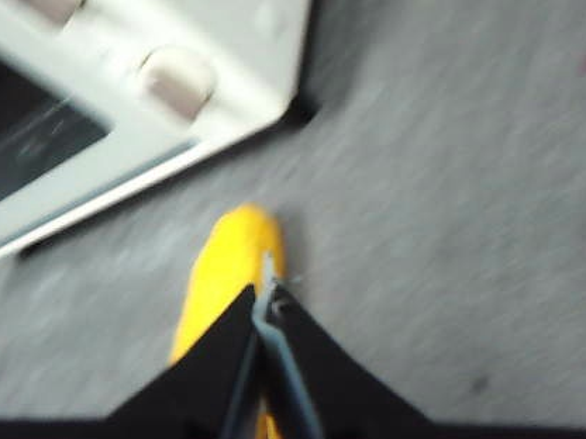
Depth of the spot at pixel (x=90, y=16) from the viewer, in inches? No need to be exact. 11 in
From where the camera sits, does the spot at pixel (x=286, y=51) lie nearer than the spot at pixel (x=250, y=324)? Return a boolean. false
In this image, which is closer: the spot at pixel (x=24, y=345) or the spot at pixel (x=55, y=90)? the spot at pixel (x=55, y=90)
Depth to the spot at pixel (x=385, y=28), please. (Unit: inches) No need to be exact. 14 in
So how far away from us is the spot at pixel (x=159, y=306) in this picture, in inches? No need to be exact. 15 in
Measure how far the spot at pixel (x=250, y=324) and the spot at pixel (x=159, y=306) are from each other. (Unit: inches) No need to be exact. 11 in
